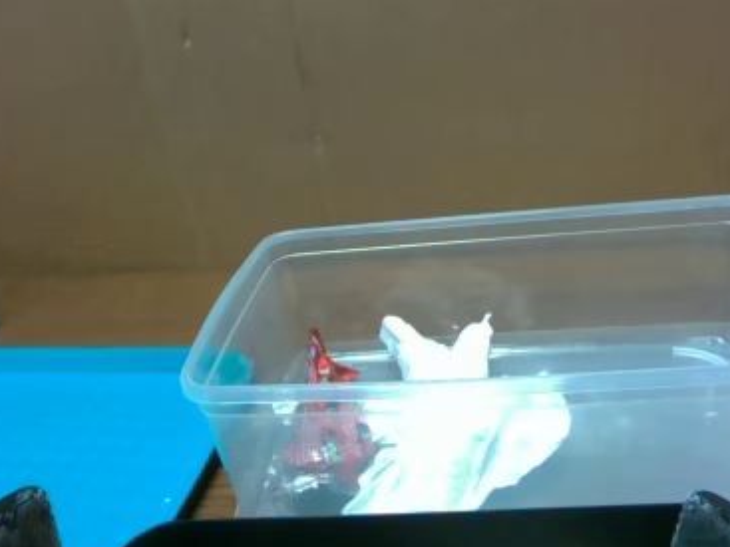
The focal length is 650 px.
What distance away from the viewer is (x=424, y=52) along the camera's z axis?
0.552 metres

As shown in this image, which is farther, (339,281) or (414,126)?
(414,126)

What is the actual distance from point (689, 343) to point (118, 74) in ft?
1.747

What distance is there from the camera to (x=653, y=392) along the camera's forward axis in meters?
0.250

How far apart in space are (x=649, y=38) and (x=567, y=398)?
386mm

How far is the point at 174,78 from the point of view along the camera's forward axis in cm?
59.6

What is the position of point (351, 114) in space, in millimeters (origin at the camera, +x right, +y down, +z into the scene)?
(-13, -143, 585)

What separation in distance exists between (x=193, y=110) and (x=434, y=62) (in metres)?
0.227

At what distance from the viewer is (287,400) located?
26.9cm

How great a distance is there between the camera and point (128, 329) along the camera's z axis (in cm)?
57.9

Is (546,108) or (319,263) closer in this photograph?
(319,263)

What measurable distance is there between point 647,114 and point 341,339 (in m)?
0.324

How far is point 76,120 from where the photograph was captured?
2.072 ft

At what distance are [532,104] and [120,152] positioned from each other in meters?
0.395

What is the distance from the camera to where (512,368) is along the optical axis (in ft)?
1.414

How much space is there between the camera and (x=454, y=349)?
412mm

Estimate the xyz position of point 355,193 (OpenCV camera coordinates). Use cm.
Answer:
(-1.0, -7.6, 62.1)

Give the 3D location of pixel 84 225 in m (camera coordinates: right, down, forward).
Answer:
(-0.299, -0.051, 0.687)

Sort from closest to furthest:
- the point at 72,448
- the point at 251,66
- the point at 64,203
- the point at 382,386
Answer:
1. the point at 382,386
2. the point at 72,448
3. the point at 251,66
4. the point at 64,203

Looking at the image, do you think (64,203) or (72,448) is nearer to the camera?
(72,448)

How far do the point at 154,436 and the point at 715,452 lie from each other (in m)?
0.326

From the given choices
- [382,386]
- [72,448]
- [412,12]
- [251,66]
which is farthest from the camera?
[251,66]

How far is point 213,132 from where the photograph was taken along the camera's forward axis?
2.013 ft
